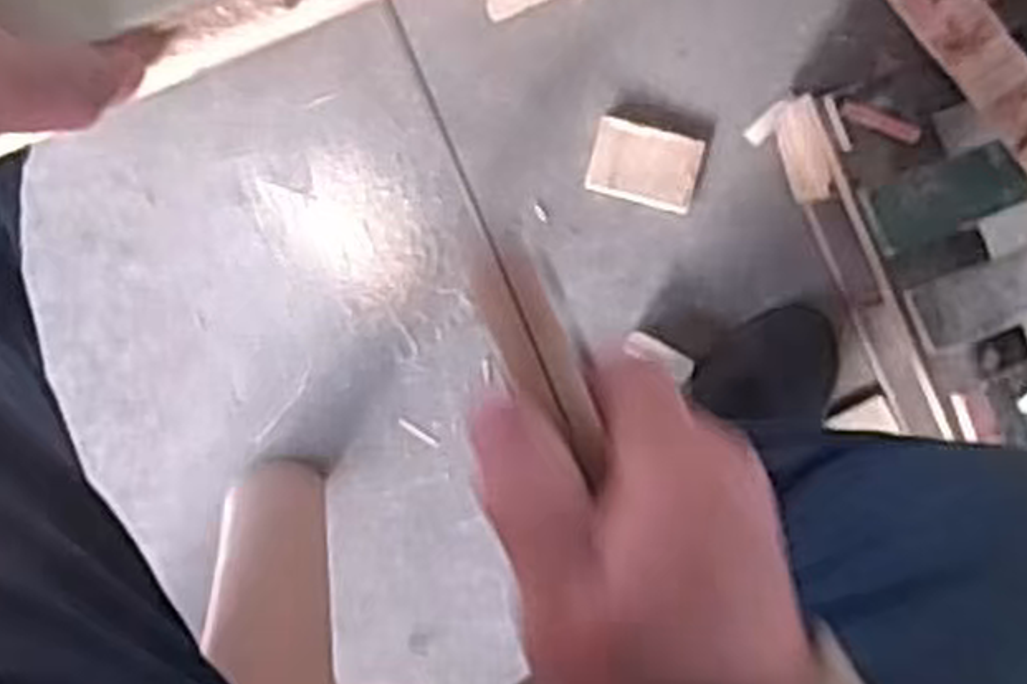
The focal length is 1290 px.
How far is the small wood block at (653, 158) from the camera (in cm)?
102.8
